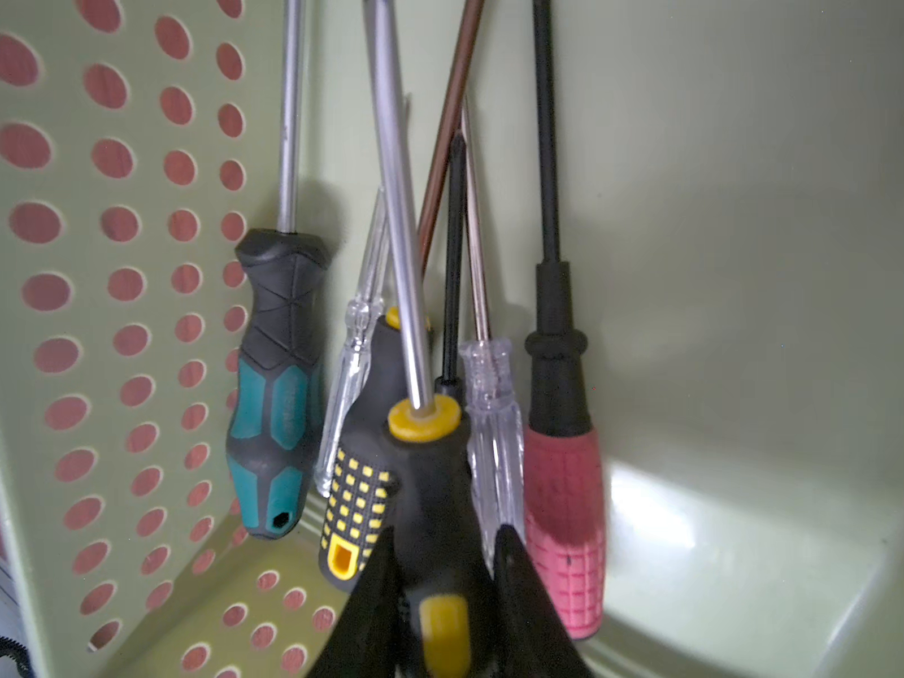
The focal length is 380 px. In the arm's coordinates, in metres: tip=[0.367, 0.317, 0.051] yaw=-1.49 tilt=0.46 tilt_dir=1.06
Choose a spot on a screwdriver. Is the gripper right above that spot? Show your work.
Screwdriver: at (274, 427)
Spot straight below the gripper: (457, 551)
Error right in the image ≈ -0.070 m
Error up in the image ≈ 0.015 m
Image right, in the arm's axes = (cos(yaw), sin(yaw)) = (cos(-1.49), sin(-1.49)) = (0.081, -0.997)
Image up, in the arm's axes = (-sin(yaw), cos(yaw)) = (0.997, 0.081)
Move = error right × image right + error up × image up = -0.070 × (0.081, -0.997) + 0.015 × (0.997, 0.081) = (0.009, 0.071) m
Target = tip + move = (0.367, 0.317) + (0.009, 0.071) = (0.376, 0.388) m
Distance to move = √(0.009² + 0.071²) = 0.072 m
Lined up (within 0.02 m)? 0.072 ≥ 0.02, so no
